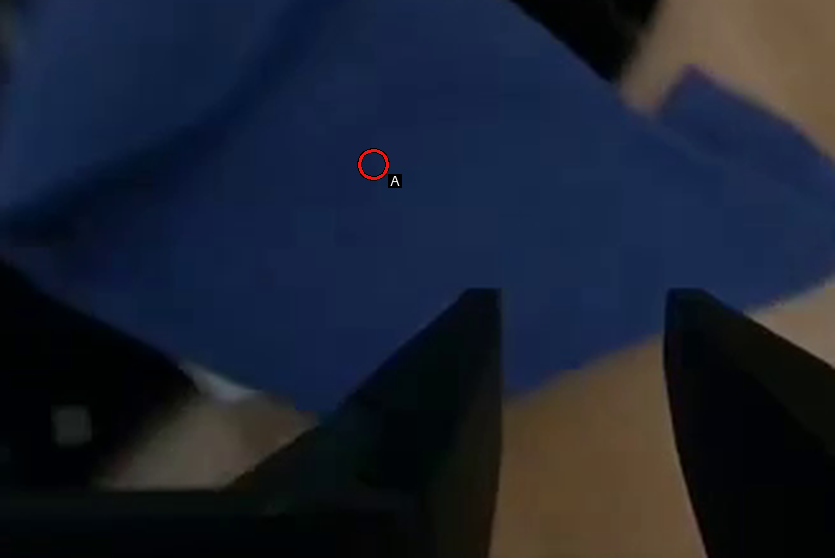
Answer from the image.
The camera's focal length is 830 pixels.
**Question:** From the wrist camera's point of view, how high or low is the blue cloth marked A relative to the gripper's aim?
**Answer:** 4 mm up

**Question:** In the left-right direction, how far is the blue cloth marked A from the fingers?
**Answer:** 36 mm to the left

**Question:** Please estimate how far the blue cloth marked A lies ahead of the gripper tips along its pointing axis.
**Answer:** 50 mm

